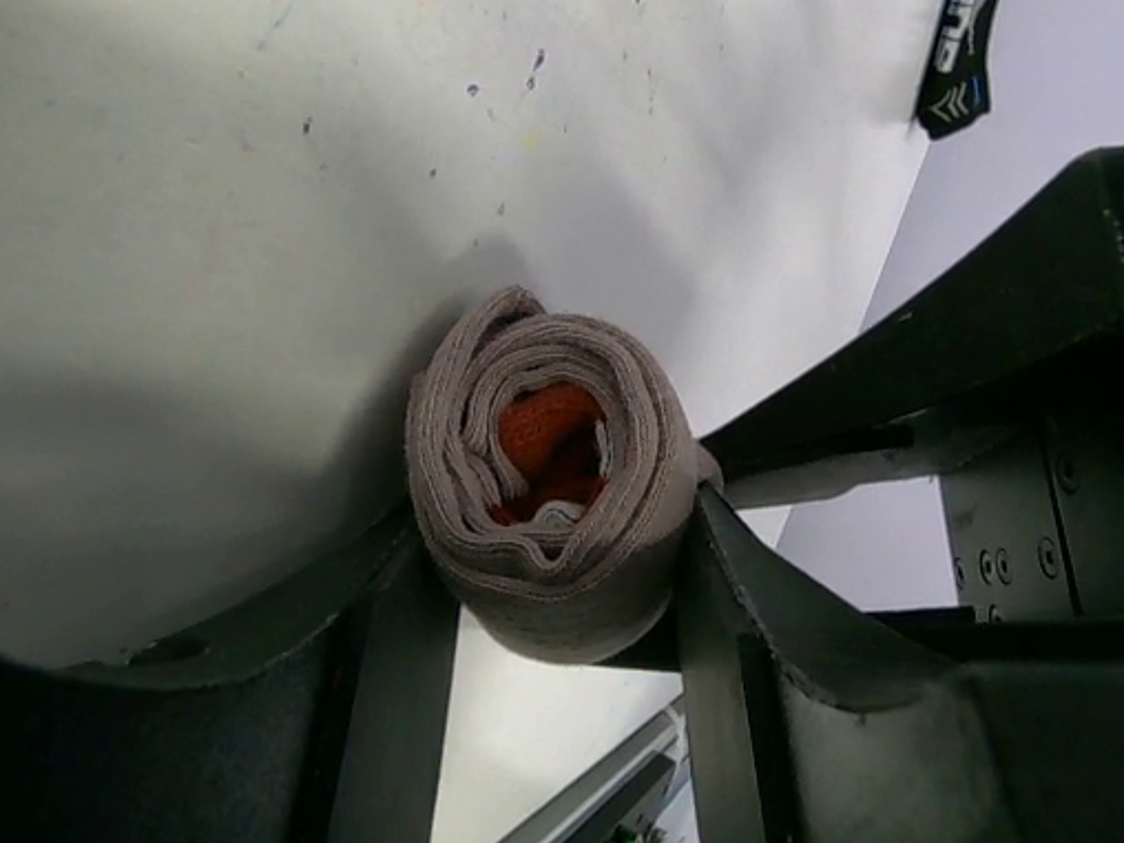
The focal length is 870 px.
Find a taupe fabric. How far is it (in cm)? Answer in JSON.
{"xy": [569, 596], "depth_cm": 11.0}
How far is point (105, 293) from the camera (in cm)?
8.2
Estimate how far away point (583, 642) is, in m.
0.122
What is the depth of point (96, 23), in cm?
7.2
